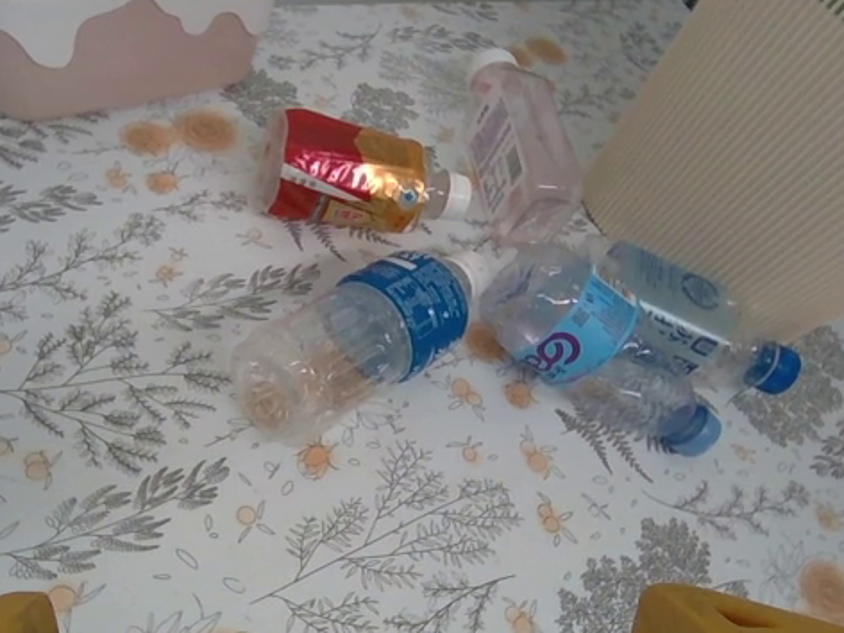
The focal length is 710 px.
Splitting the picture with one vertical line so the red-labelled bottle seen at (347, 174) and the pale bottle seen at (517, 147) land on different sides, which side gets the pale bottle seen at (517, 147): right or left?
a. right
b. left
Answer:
a
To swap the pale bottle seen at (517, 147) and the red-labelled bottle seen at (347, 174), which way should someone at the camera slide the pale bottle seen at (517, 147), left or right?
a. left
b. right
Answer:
a
